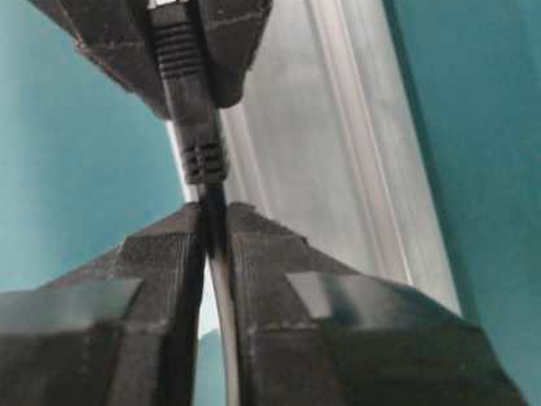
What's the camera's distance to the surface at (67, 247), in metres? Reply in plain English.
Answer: The range from the camera to the surface at (67, 247) is 0.237 m.
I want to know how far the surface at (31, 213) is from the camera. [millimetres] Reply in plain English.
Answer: The camera is separated from the surface at (31, 213) by 237 mm.
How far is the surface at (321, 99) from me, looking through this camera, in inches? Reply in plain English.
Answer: Seen from the camera, the surface at (321, 99) lies at a depth of 8.6 in.
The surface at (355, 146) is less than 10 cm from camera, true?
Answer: No.
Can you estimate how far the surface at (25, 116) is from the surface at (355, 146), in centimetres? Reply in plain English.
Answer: The distance separating the surface at (355, 146) and the surface at (25, 116) is roughly 9.4 cm.
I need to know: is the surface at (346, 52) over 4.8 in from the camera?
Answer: Yes.
